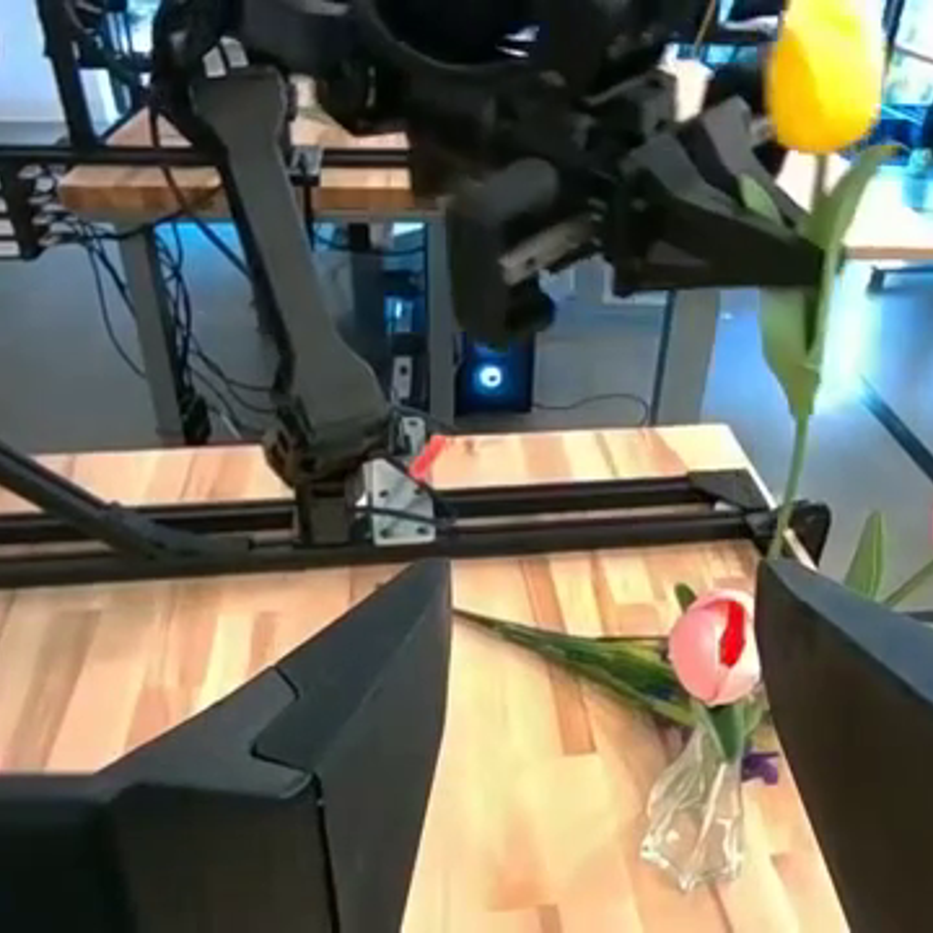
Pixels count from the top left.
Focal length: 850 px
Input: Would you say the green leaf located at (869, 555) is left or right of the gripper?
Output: Right
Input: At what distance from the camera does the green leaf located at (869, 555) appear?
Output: Approximately 34 cm
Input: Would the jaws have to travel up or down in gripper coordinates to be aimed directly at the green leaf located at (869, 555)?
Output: Down
